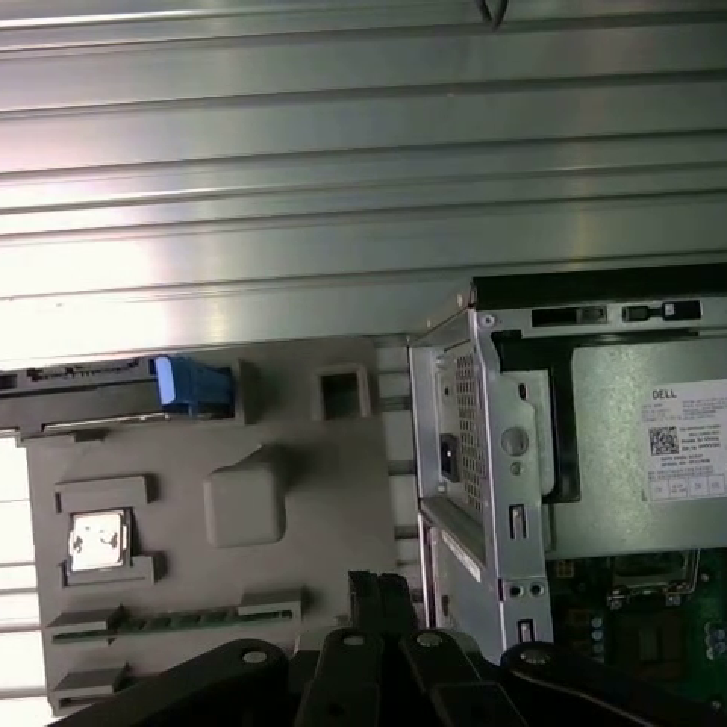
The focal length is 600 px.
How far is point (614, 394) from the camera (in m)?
0.216
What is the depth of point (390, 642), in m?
0.117
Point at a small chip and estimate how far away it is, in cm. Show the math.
Position in the image: (97, 533)
Endpoints: (69, 543), (127, 537)
Apparent size = sqrt((127 - 69)^2 + (543 - 537)^2) = 58 px
Real size ≈ 3.4 cm
Distance from the camera = focal length * real size / apparent size = 600 * 3.4 / 58 = 35.2 cm
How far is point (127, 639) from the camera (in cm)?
35.7
